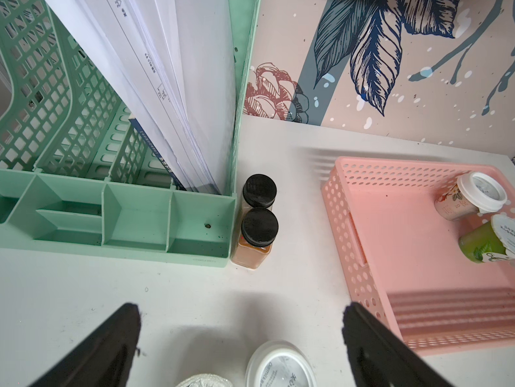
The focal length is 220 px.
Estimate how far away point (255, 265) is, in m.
0.313
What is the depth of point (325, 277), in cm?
34.4
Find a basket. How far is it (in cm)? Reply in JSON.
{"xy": [452, 304], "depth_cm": 35.0}
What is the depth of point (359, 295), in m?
0.299
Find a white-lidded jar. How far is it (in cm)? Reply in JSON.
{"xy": [478, 195], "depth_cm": 36.7}
